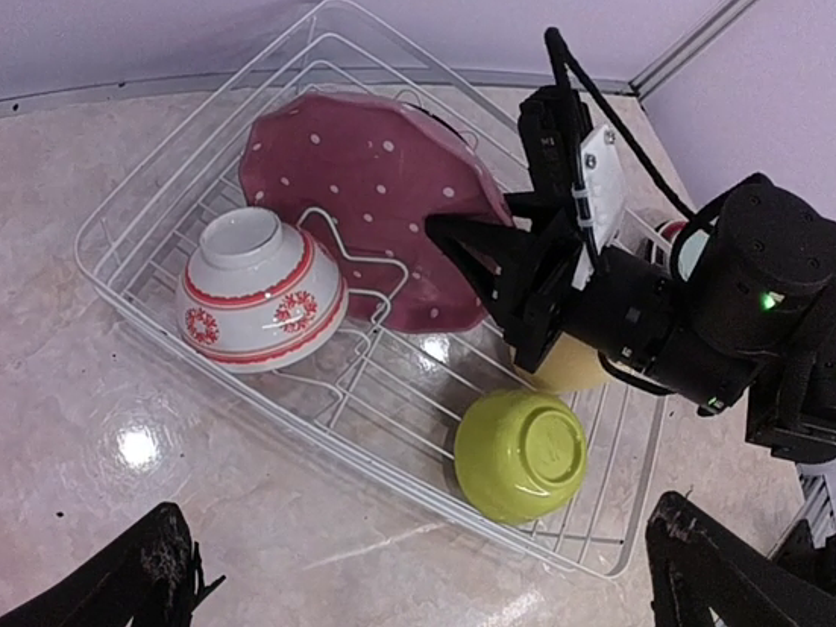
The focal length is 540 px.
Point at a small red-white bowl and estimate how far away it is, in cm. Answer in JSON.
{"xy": [263, 298], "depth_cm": 28.3}
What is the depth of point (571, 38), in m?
0.649
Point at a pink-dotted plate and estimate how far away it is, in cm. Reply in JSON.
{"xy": [370, 160], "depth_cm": 31.9}
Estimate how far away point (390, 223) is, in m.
0.344
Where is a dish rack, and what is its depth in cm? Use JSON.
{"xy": [381, 396], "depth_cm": 41.0}
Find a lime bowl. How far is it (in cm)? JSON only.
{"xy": [519, 445], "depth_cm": 36.1}
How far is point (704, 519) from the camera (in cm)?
7.6
